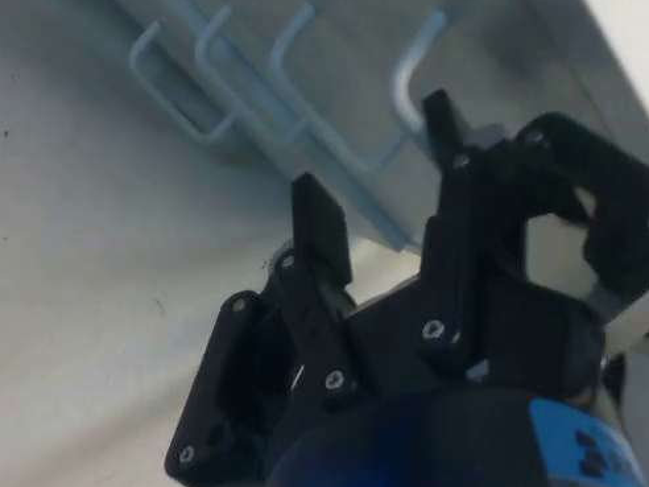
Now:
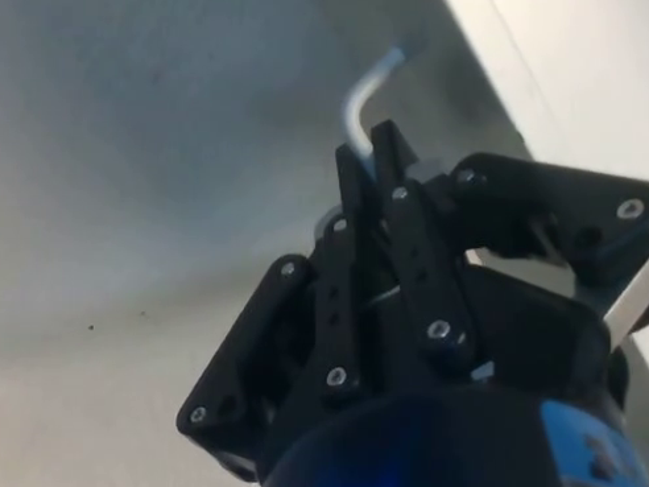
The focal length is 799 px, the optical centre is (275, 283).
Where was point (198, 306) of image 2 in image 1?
[50, 481]
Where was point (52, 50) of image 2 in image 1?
out of view
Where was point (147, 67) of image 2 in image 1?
out of view
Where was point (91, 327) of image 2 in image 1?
out of view
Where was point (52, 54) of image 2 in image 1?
out of view
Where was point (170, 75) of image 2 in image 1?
out of view
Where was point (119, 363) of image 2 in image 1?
out of view
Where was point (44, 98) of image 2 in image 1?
out of view
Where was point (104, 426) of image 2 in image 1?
out of view
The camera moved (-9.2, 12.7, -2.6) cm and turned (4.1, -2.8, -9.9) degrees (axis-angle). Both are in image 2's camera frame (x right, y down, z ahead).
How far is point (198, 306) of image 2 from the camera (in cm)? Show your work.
In image 1: (50, 481)
Lens distortion: small
With the camera's turn undone = (50, 481) rotated by (-4.1, 2.8, 9.9) degrees = (52, 501)
Disparity in y = 501 - 306 = 195 px
Pixels from centre = 501 - 283 = 218 px
Depth = (focal length × move down - pixels from centre × move ahead) / disparity = (799 × 12.7 - 218 × (-2.6)) / 195 = (10147.3 - (-566.8)) / 195 = 10714.1 / 195 = 54.9 cm
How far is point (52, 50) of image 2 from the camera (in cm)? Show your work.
In image 1: out of view, so can't triangulate
Estimated depth ≈ 47.5 cm
